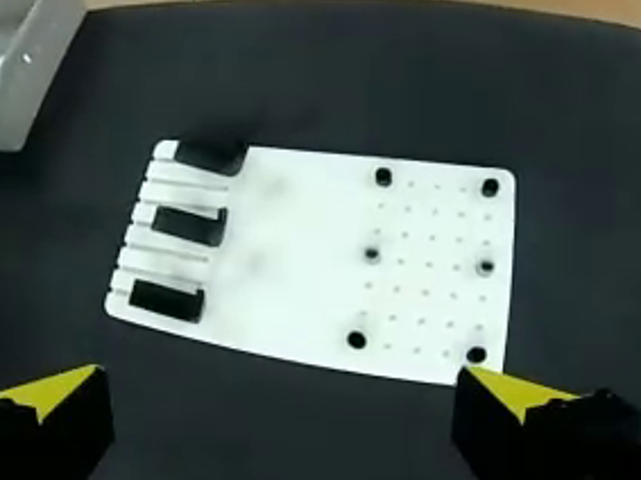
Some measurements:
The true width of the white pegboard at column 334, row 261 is 0.158 meters.
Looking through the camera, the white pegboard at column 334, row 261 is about 0.334 meters away.
